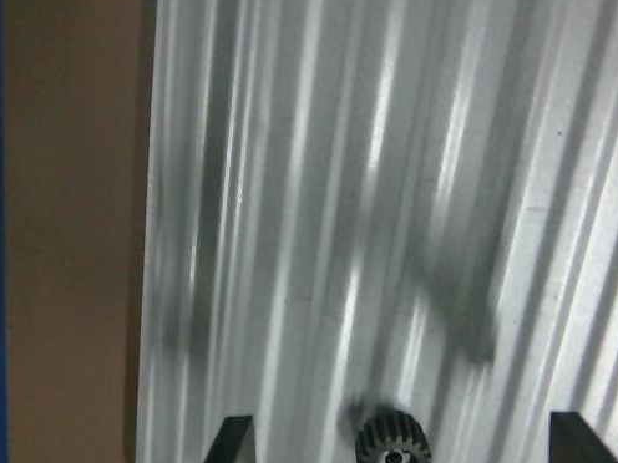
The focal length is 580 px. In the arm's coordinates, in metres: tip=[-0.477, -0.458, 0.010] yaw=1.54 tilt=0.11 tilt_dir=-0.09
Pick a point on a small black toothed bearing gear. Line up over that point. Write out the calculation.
Small black toothed bearing gear: at (394, 453)
Where the gripper would land: (397, 419)
Gap right in the picture ≈ -0.001 m
Gap up in the picture ≈ -0.012 m
Picture right, in the arm's axes = (cos(yaw), sin(yaw)) = (cos(1.54), sin(1.54)) = (0.031, 1.000)
Picture up, in the arm's axes = (-sin(yaw), cos(yaw)) = (-1.000, 0.031)
Move = gap right × picture right + gap up × picture up = -0.001 × (0.031, 1.000) + (-0.012) × (-1.000, 0.031) = (0.012, -0.001) m
New position = tip + move = (-0.477, -0.458) + (0.012, -0.001) = (-0.465, -0.459) m
Distance to move = √(0.012² + (-0.001)²) = 0.012 m
Lined up before the move (within 0.02 m)? 0.012 < 0.02, so yes
